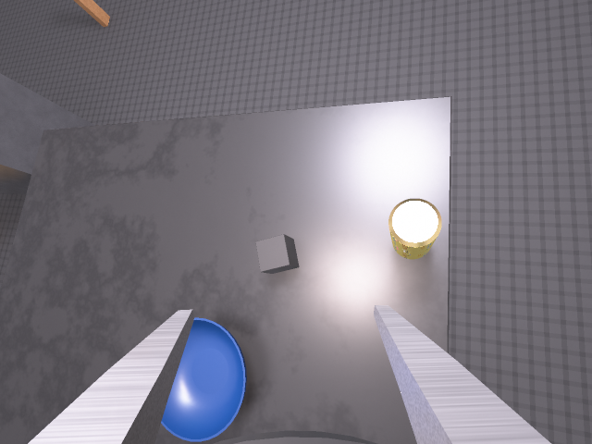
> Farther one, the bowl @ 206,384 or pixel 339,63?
pixel 339,63
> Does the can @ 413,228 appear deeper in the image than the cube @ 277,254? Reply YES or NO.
NO
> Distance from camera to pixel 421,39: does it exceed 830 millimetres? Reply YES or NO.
YES
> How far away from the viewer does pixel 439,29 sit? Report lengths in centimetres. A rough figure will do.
129 centimetres
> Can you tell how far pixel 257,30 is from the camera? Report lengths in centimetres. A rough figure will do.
159 centimetres
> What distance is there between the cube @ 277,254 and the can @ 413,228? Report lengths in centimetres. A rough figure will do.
21 centimetres
